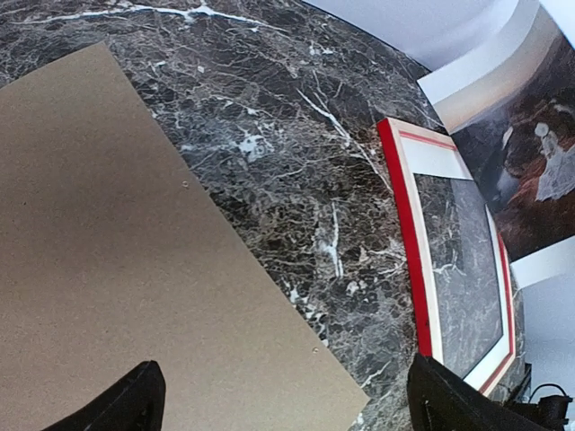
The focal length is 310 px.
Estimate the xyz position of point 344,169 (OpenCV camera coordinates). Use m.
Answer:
(0.066, -0.049, 0.310)

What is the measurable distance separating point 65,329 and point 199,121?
18.3 cm

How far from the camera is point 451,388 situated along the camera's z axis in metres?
0.066

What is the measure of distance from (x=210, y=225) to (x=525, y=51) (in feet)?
0.976

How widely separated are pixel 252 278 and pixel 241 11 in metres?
0.282

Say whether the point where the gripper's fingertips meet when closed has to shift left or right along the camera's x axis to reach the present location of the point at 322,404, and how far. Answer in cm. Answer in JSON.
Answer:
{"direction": "right", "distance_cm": 3.3}

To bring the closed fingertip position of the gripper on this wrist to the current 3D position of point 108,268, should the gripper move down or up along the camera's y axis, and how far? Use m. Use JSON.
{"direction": "up", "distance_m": 0.021}

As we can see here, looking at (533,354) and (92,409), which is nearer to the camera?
(92,409)

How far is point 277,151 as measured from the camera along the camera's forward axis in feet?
0.884

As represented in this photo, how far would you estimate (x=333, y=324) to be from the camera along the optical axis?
0.261 m

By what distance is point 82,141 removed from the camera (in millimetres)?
181

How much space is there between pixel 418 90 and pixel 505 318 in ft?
1.520

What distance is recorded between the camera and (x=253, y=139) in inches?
10.20

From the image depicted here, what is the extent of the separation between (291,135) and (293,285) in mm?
137

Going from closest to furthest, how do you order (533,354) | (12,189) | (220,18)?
(12,189) → (220,18) → (533,354)

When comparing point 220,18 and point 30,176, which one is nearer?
point 30,176

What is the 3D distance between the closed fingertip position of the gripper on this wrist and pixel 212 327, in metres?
0.122

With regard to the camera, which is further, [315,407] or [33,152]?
[315,407]

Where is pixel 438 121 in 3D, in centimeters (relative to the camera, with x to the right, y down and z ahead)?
(27.7, -16.6, 47.3)

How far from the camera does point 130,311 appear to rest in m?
0.176

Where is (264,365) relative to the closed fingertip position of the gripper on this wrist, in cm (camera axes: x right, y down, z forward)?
(-1.4, 5.7, 12.1)

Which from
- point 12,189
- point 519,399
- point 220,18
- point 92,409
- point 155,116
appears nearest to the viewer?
point 92,409

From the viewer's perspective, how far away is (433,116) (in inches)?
18.30

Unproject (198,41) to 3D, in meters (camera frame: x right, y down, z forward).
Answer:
(-0.077, -0.164, 0.251)

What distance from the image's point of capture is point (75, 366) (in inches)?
5.81

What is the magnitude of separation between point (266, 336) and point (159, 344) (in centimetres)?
8.0

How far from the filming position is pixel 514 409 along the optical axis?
43.8cm
